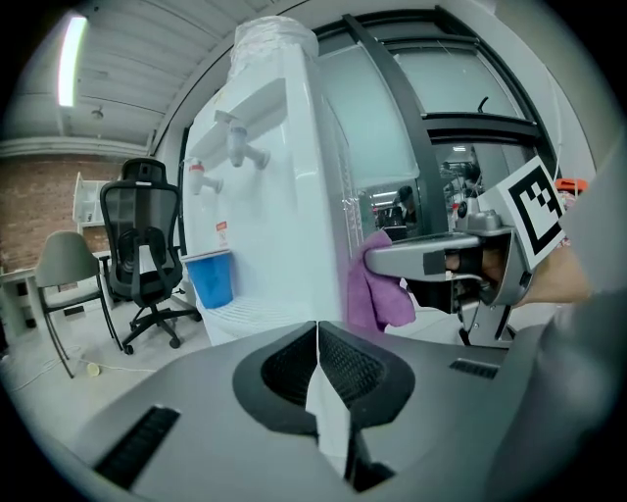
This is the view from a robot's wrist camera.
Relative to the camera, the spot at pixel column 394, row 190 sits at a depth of 720 millimetres.
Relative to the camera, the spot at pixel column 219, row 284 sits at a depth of 183 millimetres.
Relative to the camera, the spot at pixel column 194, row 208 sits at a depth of 239 millimetres.
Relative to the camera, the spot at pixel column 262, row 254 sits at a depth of 193 millimetres.
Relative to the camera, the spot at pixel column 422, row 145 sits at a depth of 518 millimetres.
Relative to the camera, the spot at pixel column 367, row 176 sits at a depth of 714 millimetres.
